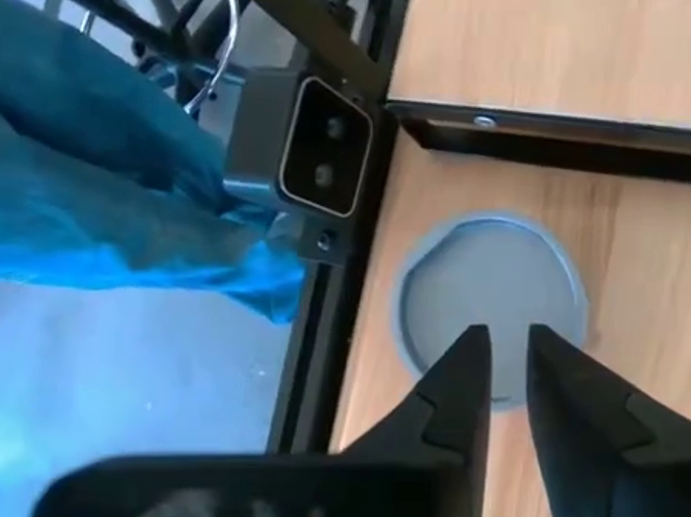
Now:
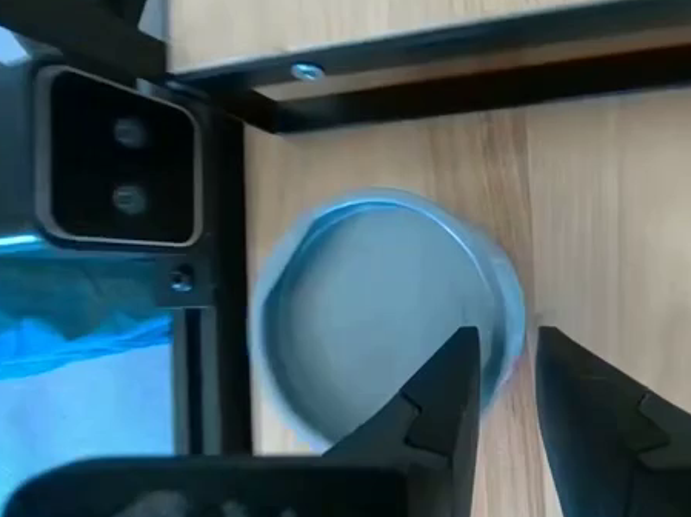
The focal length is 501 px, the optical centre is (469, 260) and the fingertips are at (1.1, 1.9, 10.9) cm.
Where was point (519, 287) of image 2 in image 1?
[587, 308]
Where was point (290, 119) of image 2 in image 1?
[438, 140]
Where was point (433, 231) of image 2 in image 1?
[544, 253]
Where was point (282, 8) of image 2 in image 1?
[481, 75]
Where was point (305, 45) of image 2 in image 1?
[492, 105]
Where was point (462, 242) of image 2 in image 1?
[566, 267]
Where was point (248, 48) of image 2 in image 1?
[450, 97]
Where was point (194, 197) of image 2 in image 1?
[358, 183]
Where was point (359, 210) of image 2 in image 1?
[492, 223]
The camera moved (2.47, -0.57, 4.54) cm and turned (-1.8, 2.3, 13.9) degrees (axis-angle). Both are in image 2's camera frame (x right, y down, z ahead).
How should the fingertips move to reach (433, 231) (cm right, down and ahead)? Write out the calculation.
Same point in image 1: (544, 253)
Lens distortion: small
Corrected for the turn = (544, 253) rotated by (1.8, -2.3, -13.9) degrees = (518, 222)
Disparity in x = 518 - 433 = 85 px
Pixels from centre = 518 - 469 = 49 px
Depth = (focal length × move right - pixels from centre × move ahead) / disparity = (501 × 2.47 - 49 × 4.54) / 85 = (1237.47 - 222.46) / 85 = 1015.01 / 85 = 11.9 cm
Right of the camera = (x - centre x) × depth / focal length = (433 - 469) × 11.9 / 501 = -0.9 cm
Down from the camera = (y - centre y) × depth / focal length = (231 - 260) × 11.9 / 501 = -0.7 cm
Offset = (right, down, depth) - fingertips = (-0.9, -0.7, 11.9) - (1.1, 1.9, 10.9) = (-2.0, -2.6, 1.0) cm
Between the fingers? no
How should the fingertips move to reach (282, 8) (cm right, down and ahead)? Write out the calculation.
Same point in image 1: (481, 75)
Lens distortion: small
Corrected for the turn = (481, 75) rotated by (1.8, -2.3, -13.9) degrees = (414, 62)
Disparity in x = 414 - 282 = 132 px
Pixels from centre = 414 - 469 = -55 px
Depth = (focal length × move right - pixels from centre × move ahead) / disparity = (501 × 2.47 - (-55) × 4.54) / 132 = (1237.47 - (-249.7)) / 132 = 1487.17 / 132 = 11.3 cm
Right of the camera = (x - centre x) × depth / focal length = (282 - 469) × 11.3 / 501 = -4.2 cm
Down from the camera = (y - centre y) × depth / focal length = (8 - 260) × 11.3 / 501 = -5.7 cm
Offset = (right, down, depth) - fingertips = (-4.2, -5.7, 11.3) - (1.1, 1.9, 10.9) = (-5.3, -7.6, 0.4) cm
Between the fingers? no
